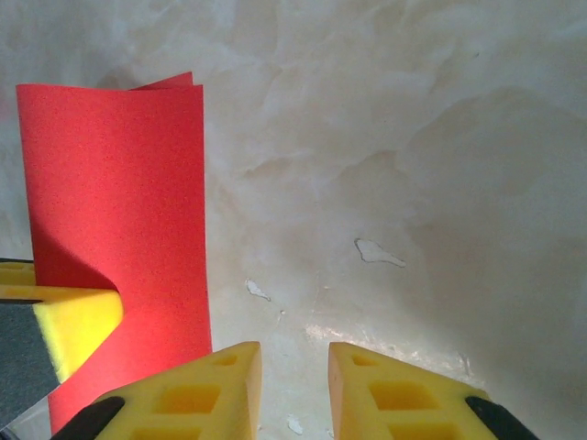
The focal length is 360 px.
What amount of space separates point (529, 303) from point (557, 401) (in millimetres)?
25

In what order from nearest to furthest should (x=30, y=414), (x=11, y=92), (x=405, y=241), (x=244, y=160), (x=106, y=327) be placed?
(x=405, y=241)
(x=244, y=160)
(x=106, y=327)
(x=11, y=92)
(x=30, y=414)

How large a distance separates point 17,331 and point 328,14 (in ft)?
0.516

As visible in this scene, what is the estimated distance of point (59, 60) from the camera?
0.205 m

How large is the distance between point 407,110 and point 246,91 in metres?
0.060

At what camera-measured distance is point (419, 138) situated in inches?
3.90

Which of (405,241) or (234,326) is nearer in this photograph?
(405,241)

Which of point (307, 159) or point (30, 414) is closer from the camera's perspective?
point (307, 159)

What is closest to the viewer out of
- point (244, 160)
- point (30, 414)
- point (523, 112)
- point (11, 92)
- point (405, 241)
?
point (523, 112)

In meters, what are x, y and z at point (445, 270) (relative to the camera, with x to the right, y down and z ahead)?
(0.042, 0.013, 0.100)

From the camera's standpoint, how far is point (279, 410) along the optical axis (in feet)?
0.469

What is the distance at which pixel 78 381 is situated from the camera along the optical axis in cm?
17.2

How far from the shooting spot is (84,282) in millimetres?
167

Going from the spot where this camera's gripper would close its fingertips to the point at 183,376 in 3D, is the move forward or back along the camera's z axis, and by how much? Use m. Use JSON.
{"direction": "back", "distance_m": 0.021}

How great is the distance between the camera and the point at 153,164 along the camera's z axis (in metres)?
0.160

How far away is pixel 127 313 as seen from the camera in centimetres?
17.1

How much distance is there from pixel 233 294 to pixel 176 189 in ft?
0.172

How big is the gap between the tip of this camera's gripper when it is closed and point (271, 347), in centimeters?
5.0

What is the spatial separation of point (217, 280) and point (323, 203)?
62 millimetres

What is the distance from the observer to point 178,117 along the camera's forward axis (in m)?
0.153

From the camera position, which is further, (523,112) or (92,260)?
(92,260)

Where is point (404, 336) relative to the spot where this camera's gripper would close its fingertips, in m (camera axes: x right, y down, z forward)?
(0.033, -0.001, 0.016)

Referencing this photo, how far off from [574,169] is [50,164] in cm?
18.7

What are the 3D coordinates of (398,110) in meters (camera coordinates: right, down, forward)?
(0.030, -0.032, 0.101)

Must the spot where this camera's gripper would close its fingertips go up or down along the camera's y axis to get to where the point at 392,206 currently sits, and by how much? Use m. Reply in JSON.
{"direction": "up", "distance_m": 0.040}

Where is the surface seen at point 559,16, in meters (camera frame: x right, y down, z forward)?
(0.059, -0.046, 0.079)

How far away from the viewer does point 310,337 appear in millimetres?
129
